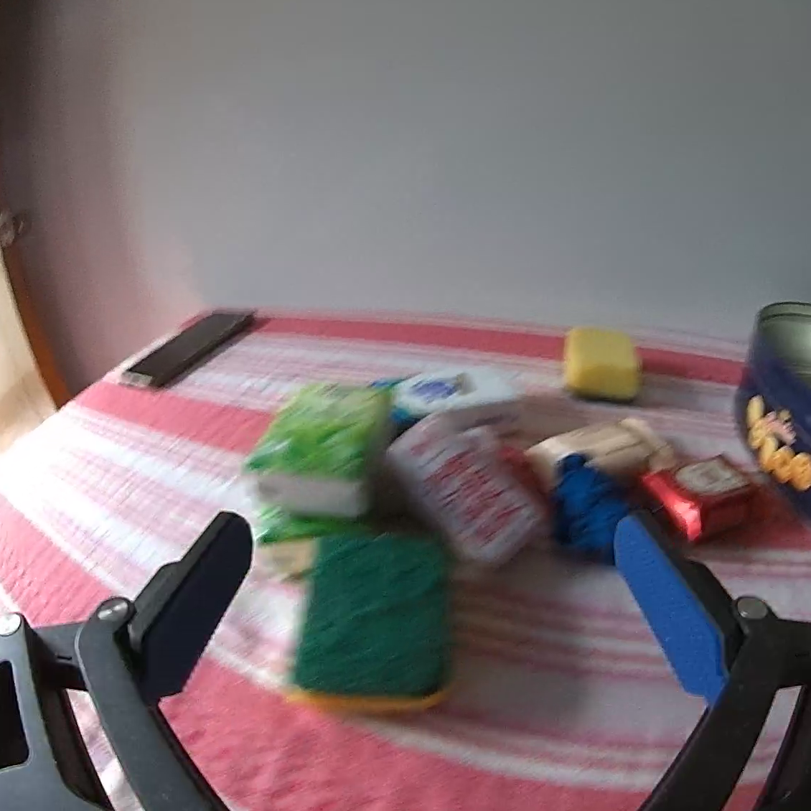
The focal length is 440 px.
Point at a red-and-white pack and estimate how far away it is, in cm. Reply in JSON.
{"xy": [470, 494], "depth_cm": 18.0}
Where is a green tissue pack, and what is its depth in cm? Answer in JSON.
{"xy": [319, 452], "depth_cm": 17.4}
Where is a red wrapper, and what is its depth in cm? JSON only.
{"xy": [696, 494], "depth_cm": 17.6}
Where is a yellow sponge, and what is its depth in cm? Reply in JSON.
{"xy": [598, 362], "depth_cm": 28.2}
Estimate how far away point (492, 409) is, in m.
0.244
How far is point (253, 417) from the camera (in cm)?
29.0
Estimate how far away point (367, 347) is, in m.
0.374
